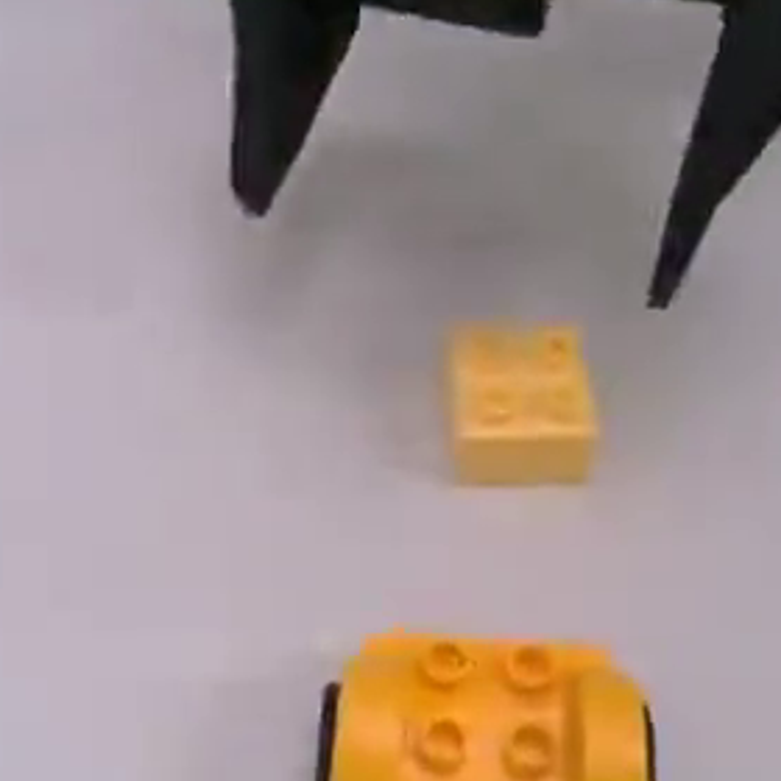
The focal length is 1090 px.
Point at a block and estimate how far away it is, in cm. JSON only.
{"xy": [525, 408], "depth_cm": 25.6}
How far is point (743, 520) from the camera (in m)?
0.265
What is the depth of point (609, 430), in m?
0.280
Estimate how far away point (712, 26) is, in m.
0.416
